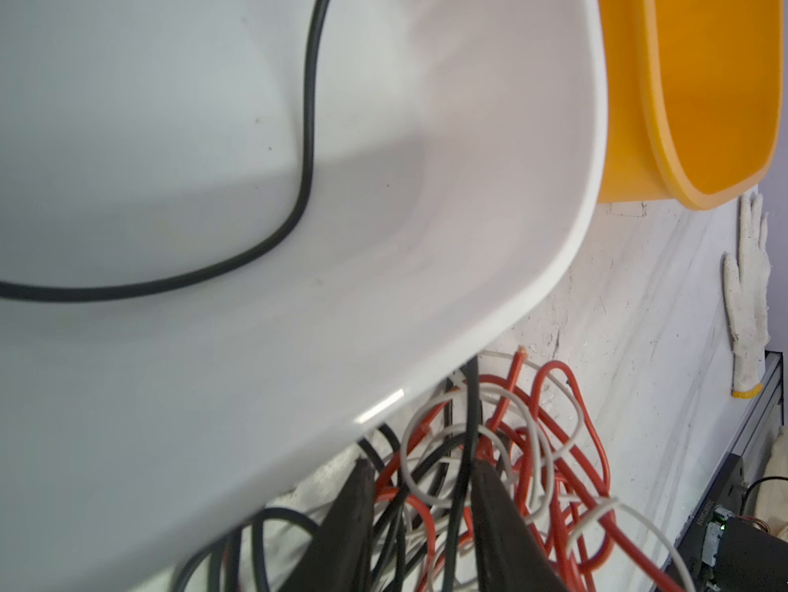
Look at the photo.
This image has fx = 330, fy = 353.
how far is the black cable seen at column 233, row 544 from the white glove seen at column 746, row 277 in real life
~49.4 cm
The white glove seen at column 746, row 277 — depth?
~36.7 cm
